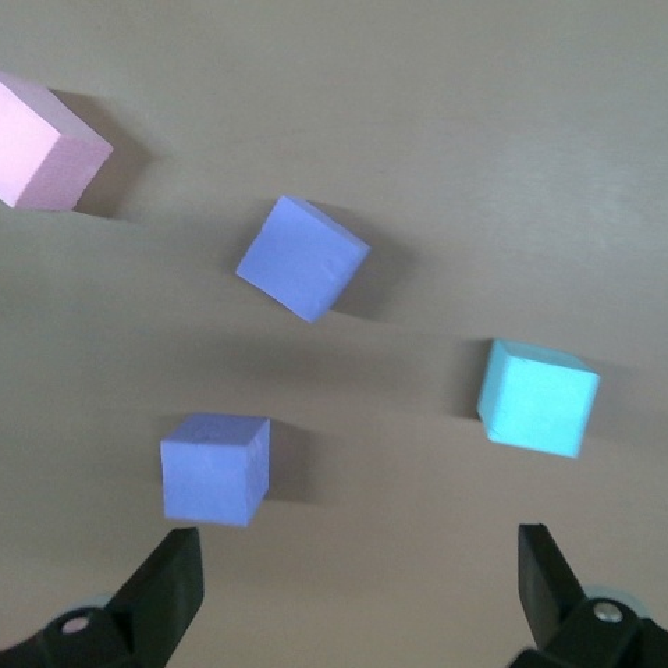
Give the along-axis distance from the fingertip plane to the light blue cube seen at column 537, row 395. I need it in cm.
18.5 cm
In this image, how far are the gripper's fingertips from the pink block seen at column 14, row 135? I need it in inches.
13.4 in
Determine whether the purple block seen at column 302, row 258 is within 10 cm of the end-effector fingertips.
no
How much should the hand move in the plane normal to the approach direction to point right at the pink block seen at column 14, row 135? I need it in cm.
left by 22.8 cm, up by 16.5 cm
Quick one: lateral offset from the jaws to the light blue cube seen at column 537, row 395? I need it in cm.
right by 10.4 cm
